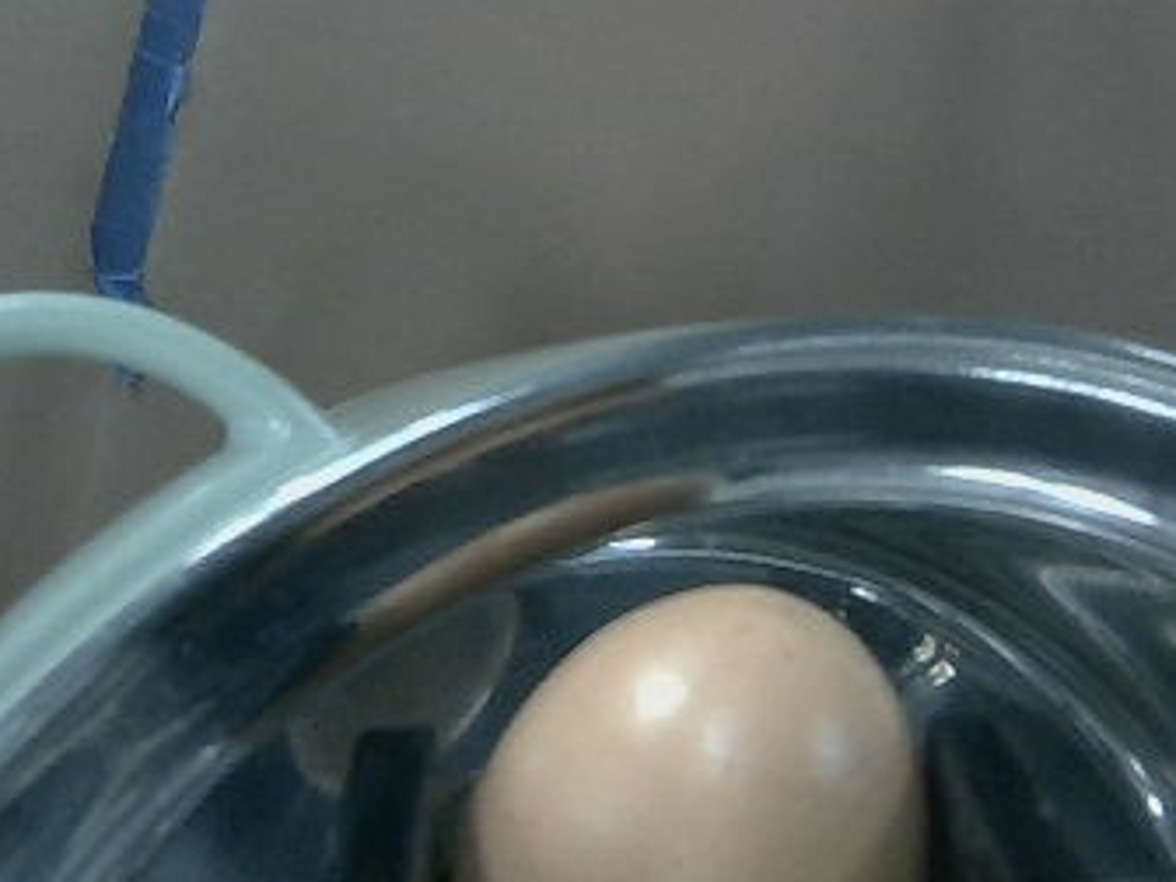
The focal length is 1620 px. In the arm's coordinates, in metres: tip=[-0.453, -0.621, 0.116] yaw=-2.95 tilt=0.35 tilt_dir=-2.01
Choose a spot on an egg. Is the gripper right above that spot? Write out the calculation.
Egg: pixel (687, 859)
Spot straight below the gripper: (677, 824)
Error right in the picture ≈ -0.003 m
Error up in the picture ≈ 0.000 m
Picture right, in the arm's axes = (cos(yaw), sin(yaw)) = (cos(-2.95), sin(-2.95)) = (-0.982, -0.190)
Picture up, in the arm's axes = (-sin(yaw), cos(yaw)) = (0.190, -0.982)
Move = error right × picture right + error up × picture up = -0.003 × (-0.982, -0.190) + 0.000 × (0.190, -0.982) = (0.003, 0.001) m
Goal = tip + move = (-0.453, -0.621) + (0.003, 0.001) = (-0.450, -0.620) m
Distance to move = √(0.003² + 0.001²) = 0.003 m
Lined up (within 0.02 m)? 0.003 < 0.02, so yes
